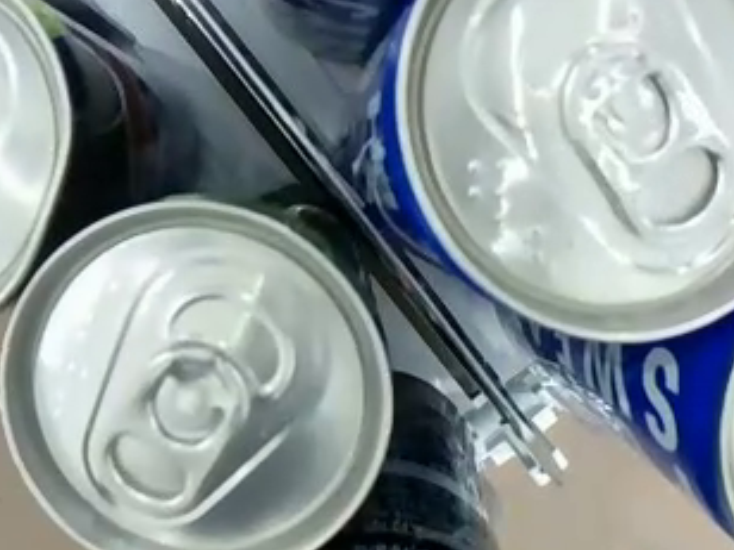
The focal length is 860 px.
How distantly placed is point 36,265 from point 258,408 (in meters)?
0.04

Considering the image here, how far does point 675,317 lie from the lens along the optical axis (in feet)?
0.30

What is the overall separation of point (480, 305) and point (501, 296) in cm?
13.9

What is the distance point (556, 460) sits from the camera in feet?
0.81

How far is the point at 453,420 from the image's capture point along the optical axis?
19.4cm

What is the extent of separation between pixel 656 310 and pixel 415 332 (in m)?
0.14

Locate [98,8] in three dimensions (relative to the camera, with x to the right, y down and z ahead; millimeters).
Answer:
(-72, -73, 217)

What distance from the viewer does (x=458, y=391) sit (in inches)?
9.26

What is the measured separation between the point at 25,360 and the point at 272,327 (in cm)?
3.4

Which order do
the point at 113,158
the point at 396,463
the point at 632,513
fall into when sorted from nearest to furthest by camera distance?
the point at 113,158, the point at 396,463, the point at 632,513

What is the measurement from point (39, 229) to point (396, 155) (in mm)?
46

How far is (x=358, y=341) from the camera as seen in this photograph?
10.9cm

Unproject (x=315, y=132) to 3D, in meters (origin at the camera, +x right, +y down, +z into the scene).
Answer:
(-0.013, -0.038, 0.224)

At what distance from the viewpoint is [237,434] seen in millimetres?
109

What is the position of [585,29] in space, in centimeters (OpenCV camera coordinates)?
(2.3, -2.6, 8.7)

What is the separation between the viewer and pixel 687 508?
0.829ft

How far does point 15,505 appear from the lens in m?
0.24

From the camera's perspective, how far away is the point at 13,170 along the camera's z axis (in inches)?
4.11

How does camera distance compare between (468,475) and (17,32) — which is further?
(468,475)

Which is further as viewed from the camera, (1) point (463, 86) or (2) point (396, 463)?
(2) point (396, 463)

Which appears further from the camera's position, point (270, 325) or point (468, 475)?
point (468, 475)

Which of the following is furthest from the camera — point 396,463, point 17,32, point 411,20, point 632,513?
point 632,513

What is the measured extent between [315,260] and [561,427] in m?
0.16
